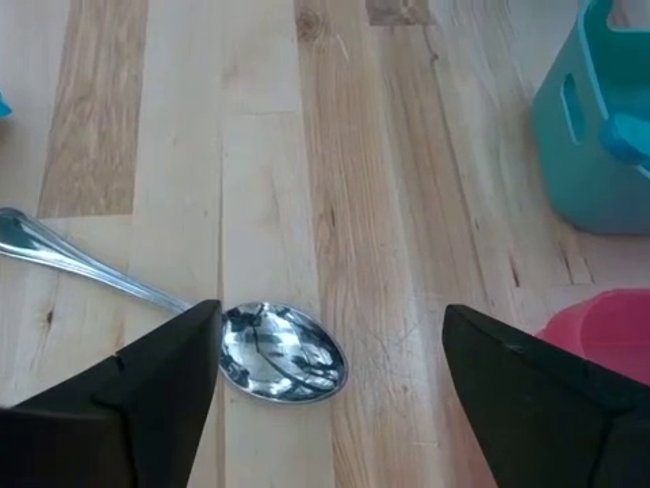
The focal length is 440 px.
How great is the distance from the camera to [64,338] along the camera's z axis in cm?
18.3

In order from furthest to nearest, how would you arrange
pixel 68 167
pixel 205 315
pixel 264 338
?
pixel 68 167
pixel 264 338
pixel 205 315

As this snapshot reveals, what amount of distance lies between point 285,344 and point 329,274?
0.143ft

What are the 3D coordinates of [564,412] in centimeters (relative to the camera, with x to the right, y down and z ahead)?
(3.6, 2.6, 6.9)

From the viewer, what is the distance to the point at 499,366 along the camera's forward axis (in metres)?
0.085

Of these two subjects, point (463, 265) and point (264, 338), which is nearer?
point (264, 338)

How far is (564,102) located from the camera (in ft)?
0.675

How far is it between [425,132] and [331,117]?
51 millimetres

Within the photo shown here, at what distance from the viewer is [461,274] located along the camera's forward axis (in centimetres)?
21.1

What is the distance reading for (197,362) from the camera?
0.085 m

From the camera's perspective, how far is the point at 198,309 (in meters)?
0.098

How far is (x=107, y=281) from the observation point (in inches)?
7.51

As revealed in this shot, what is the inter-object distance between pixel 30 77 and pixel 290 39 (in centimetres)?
14.6

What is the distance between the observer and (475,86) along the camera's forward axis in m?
0.252

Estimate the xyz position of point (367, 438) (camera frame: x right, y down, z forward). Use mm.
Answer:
(17, 80, 182)

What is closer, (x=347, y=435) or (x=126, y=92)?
(x=347, y=435)

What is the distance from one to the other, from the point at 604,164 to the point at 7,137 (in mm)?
277

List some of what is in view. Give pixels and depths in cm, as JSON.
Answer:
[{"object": "silver spoon", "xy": [272, 349], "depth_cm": 17.5}]
